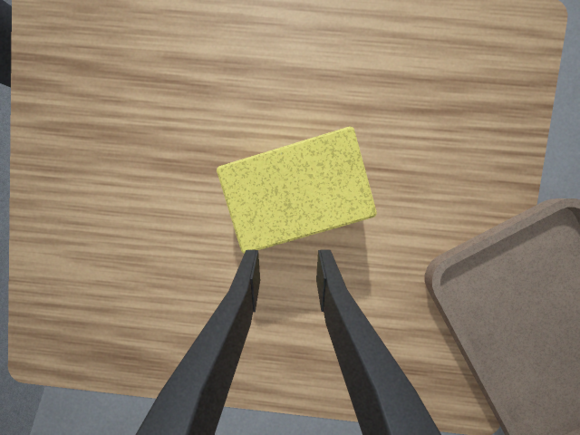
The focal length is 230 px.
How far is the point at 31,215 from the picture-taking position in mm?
225

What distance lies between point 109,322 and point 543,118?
0.445 meters

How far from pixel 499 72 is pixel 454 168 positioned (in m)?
0.090

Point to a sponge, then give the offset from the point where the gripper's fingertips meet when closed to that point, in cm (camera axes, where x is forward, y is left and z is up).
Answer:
[297, 190], offset (6.0, -0.7, 4.4)

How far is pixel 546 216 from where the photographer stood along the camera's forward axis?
0.650 feet

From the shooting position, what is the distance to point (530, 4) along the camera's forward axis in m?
0.199

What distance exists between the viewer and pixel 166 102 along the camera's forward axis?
21.4 cm

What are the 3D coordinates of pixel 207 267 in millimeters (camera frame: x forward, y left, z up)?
(223, 79, -48)

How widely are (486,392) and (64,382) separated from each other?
40.8 cm

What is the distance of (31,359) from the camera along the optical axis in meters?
0.235

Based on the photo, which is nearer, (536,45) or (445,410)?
(536,45)

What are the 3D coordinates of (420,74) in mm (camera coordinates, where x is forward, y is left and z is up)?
(205, -115, 126)

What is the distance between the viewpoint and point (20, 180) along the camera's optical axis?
0.732ft

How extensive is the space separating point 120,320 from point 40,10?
29.7cm

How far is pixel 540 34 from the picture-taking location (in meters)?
0.200

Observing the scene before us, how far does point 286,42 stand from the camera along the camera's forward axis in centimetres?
20.7

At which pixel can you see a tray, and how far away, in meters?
(519, 315), 0.213 meters
